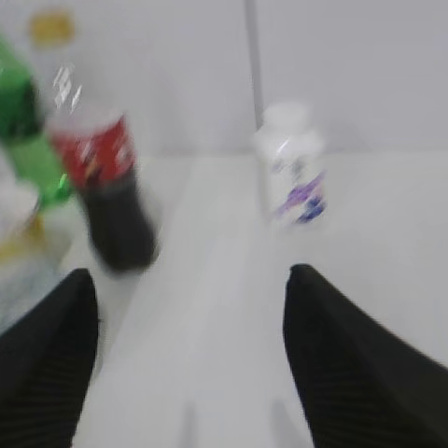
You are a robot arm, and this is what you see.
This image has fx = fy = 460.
<question>relative position of the green bottle seen at x=0, y=79 wrt fingertips in gripper coords
(in centimeters)</question>
<answer>Should be 17.1 cm to the left, 0.3 cm up and 34.5 cm forward.</answer>
